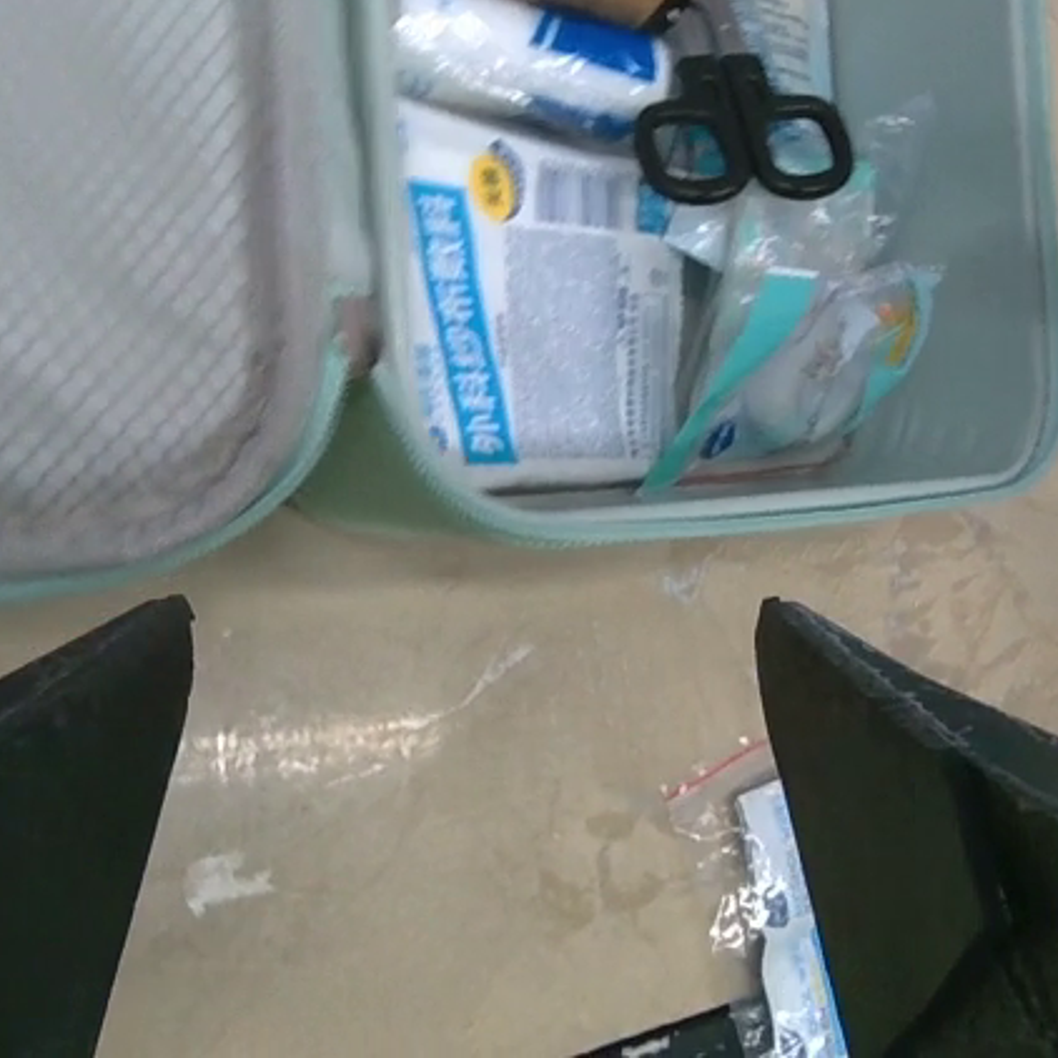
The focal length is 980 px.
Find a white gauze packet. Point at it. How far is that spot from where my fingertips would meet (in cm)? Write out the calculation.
Where the fingertips would meet: pixel (470, 625), depth ≈ 14.8 cm
White gauze packet: pixel (545, 304), depth ≈ 26.1 cm
Ahead = object depth - fingertip depth = 26.1 - 14.8 = 11.3 cm
Right of the fingertips ≈ 1.4 cm
Down from the fingertips ≈ -6.7 cm
Straight-line distance = √(ahead² + right² + down²) = √(11.3² + 1.4² + (-6.7)²) = 13.2 cm
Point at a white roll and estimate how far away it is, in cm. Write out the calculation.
Location: (477, 53)
Opposite edges: (511, 118), (538, 9)
Span in the image = √((538 - 511)² + (118 - 9)²) = 112 px
Real span ≈ 2.9 cm
Depth = focal length · real span / span in the image = 980 · 2.9 / 112 = 25.4 cm
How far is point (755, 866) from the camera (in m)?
0.33
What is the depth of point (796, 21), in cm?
33.2
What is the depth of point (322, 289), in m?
0.16
